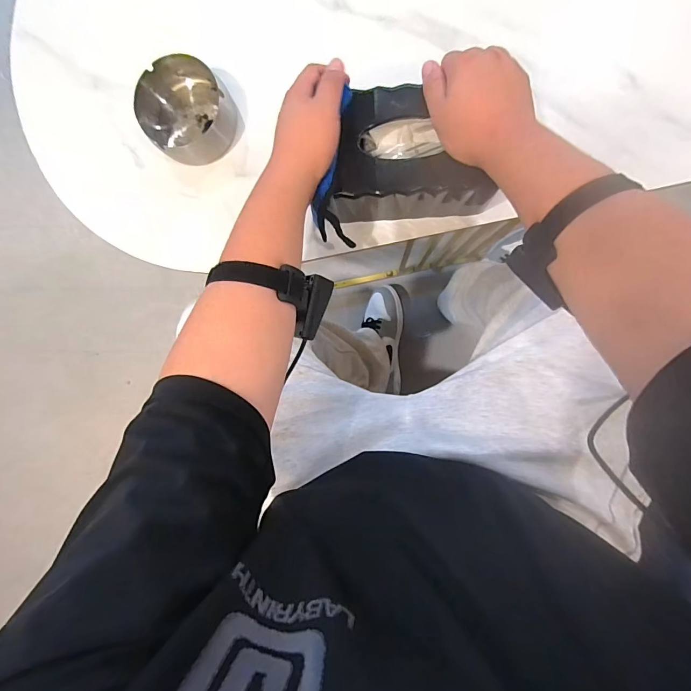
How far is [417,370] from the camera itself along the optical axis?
1.02m

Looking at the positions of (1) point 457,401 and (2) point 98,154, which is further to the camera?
(2) point 98,154

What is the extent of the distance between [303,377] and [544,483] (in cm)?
30.4

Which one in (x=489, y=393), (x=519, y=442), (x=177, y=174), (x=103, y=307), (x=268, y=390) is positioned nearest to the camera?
(x=268, y=390)

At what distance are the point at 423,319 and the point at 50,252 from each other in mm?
1106

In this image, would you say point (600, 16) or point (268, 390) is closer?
point (268, 390)

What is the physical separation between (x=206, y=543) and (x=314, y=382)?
0.30m

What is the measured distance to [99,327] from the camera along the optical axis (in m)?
1.05

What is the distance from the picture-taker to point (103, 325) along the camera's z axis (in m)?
1.05

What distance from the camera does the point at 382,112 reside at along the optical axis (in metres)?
0.40

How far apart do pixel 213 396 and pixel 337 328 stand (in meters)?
0.51

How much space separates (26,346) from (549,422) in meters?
1.26

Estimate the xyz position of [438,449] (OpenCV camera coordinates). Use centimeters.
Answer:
(10.0, 11.1, 40.7)

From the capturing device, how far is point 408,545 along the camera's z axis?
0.934 ft

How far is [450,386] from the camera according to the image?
1.546 feet

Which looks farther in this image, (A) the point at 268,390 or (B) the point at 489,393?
(B) the point at 489,393

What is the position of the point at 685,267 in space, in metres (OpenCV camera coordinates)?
(0.197, -0.045, 0.220)

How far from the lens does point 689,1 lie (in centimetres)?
43.6

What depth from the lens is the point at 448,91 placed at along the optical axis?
1.190 ft

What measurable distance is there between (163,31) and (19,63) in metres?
0.21

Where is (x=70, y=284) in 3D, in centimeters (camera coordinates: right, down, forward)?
(-71.8, -16.0, 99.1)

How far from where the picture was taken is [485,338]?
573mm

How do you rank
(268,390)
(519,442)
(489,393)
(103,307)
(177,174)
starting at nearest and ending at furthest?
1. (268,390)
2. (519,442)
3. (489,393)
4. (177,174)
5. (103,307)
